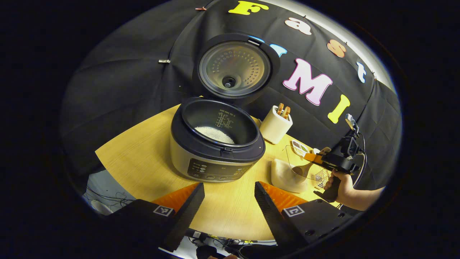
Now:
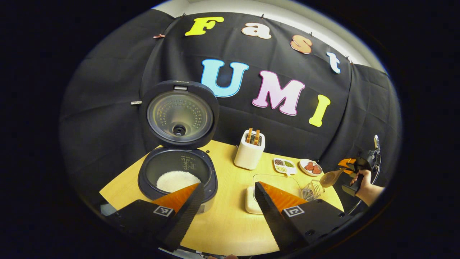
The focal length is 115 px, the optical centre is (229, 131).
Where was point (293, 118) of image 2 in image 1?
[315, 108]
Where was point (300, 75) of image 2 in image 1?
[330, 73]
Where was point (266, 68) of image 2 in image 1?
[302, 57]
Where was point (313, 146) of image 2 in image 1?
[324, 140]
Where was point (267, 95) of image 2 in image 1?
[298, 80]
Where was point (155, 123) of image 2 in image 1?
[205, 69]
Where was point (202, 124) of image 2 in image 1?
[255, 81]
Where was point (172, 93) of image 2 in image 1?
[241, 44]
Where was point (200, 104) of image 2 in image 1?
[262, 61]
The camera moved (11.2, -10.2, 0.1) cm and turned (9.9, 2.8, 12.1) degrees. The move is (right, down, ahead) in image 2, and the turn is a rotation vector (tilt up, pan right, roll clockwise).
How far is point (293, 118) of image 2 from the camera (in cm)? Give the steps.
Match in image 1: (315, 108)
Lens distortion: too large to triangulate
Depth ≈ 75.0 cm
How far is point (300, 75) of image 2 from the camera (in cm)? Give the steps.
Match in image 1: (330, 73)
Lens distortion: too large to triangulate
Depth ≈ 62.0 cm
